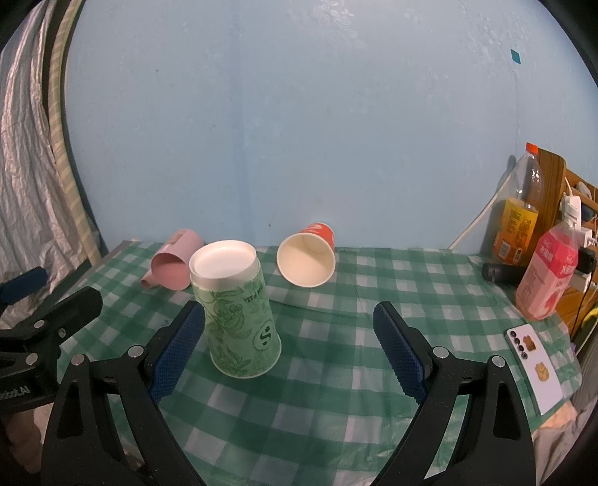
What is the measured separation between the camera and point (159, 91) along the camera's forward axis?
0.33 m

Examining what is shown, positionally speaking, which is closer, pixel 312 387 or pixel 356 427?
pixel 356 427

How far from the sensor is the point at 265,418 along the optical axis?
174 millimetres

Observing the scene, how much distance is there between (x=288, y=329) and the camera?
0.28 m

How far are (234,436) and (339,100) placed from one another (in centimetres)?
45.8

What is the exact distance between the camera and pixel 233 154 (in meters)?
0.38

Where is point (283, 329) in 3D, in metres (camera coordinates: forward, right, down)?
(0.279, -0.009, 0.110)

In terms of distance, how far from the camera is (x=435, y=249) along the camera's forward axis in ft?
1.35

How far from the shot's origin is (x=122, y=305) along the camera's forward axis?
0.30 m

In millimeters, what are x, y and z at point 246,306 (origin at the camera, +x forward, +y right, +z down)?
(179, -36, 51)

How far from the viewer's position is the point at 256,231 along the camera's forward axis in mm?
452

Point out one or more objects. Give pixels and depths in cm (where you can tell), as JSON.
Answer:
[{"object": "phone", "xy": [533, 370]}, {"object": "orange paper cup", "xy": [308, 260], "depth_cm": 40.3}]

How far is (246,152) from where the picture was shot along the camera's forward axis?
37.9 centimetres

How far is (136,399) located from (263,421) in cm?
17.9

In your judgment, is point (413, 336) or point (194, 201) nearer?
point (413, 336)

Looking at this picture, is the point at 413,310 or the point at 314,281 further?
the point at 314,281

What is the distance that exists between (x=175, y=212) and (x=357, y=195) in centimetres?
37.3

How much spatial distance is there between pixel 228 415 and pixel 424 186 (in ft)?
1.47
